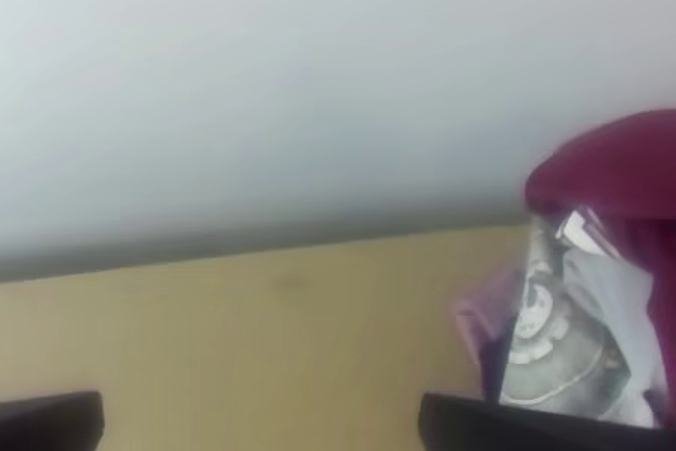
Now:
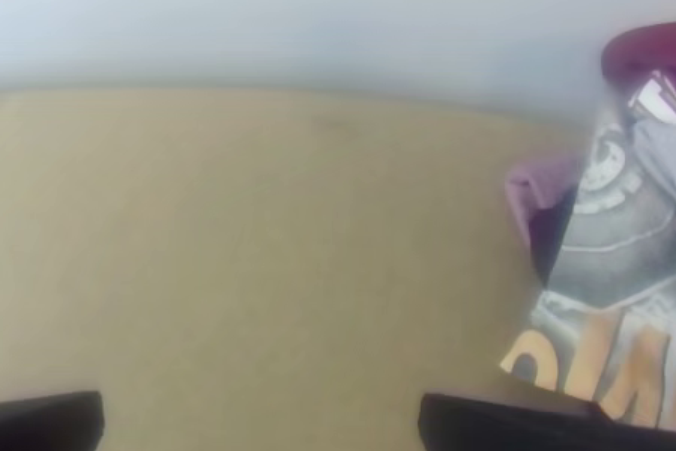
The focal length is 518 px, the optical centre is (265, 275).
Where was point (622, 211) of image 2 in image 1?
[550, 360]
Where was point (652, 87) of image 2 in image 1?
[575, 220]
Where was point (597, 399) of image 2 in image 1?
out of view
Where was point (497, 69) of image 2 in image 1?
[445, 167]
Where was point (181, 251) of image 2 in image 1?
[168, 441]
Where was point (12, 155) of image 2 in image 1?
[7, 354]
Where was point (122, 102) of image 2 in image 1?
[95, 288]
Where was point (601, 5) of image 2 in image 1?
[536, 78]
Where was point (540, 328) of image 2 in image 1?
out of view
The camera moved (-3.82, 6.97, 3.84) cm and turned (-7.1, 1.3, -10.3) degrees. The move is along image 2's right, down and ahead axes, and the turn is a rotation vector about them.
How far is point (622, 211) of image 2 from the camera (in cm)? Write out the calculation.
Same point in image 1: (550, 360)
Lens distortion: too large to triangulate
Depth ≈ 20.5 cm
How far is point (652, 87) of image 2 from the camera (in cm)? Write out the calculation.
Same point in image 1: (575, 220)
Lens distortion: too large to triangulate
Depth ≈ 20.3 cm
